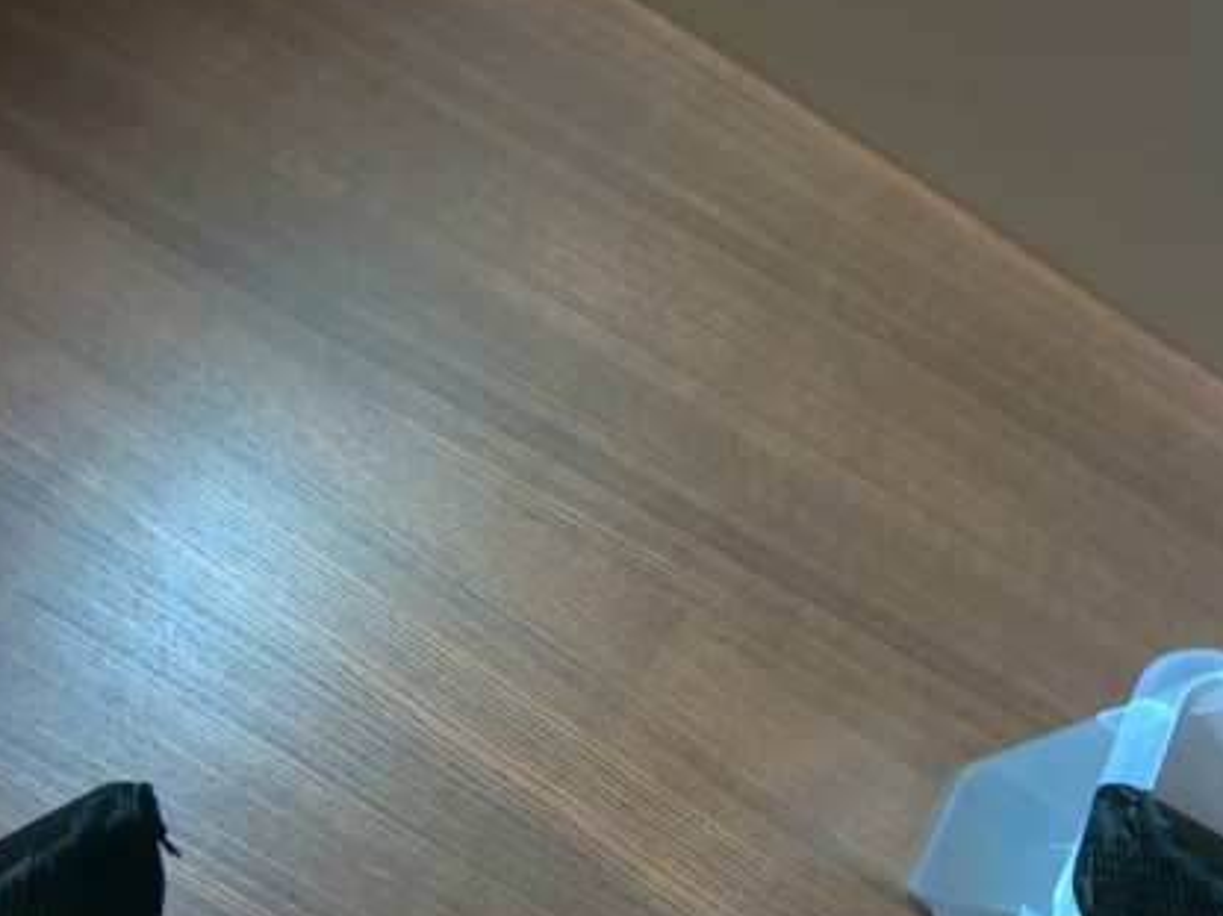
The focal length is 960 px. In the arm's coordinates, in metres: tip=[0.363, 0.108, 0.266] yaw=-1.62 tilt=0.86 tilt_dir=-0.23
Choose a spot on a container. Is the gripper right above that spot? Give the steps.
Container: pixel (1209, 740)
Where the gripper would land: (469, 864)
Offset right in the picture ≈ 0.228 m
Offset up in the picture ≈ 0.038 m
Picture right, in the arm's axes = (cos(yaw), sin(yaw)) = (cos(-1.62), sin(-1.62)) = (-0.049, -0.999)
Picture up, in the arm's axes = (-sin(yaw), cos(yaw)) = (0.999, -0.049)
Move = offset right · picture right + offset up · picture up = 0.228 · (-0.049, -0.999) + 0.038 · (0.999, -0.049) = (0.027, -0.230) m
New position = tip + move = (0.363, 0.108) + (0.027, -0.230) = (0.390, -0.122) m
Length of the move = √(0.027² + (-0.230)²) = 0.232 m
Lined up (within 0.02 m)? 0.232 ≥ 0.02, so no
